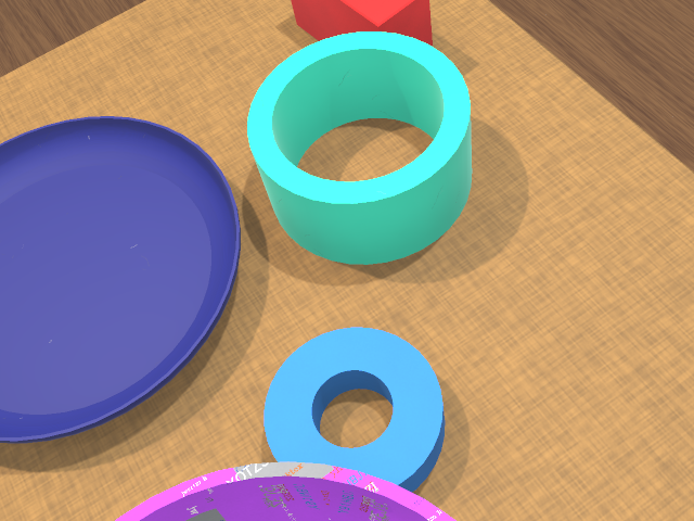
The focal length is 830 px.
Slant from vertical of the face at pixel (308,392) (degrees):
89
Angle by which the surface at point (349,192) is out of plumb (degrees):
90
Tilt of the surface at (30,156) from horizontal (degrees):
41
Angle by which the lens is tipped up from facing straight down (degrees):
33
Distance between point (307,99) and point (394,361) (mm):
140
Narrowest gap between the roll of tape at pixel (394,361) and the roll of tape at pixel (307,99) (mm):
41
